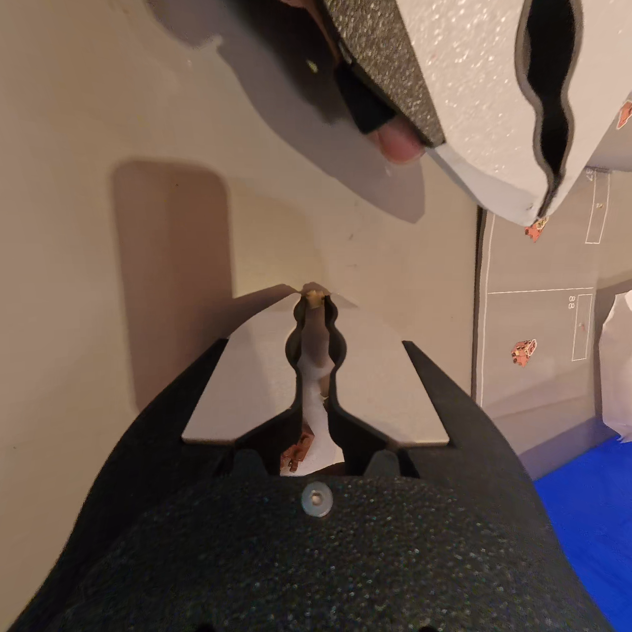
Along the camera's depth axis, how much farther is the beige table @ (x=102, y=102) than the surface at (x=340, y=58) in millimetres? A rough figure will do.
approx. 26 millimetres
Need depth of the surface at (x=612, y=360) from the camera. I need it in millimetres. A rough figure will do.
approx. 222 millimetres
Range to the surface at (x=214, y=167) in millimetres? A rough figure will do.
approx. 127 millimetres
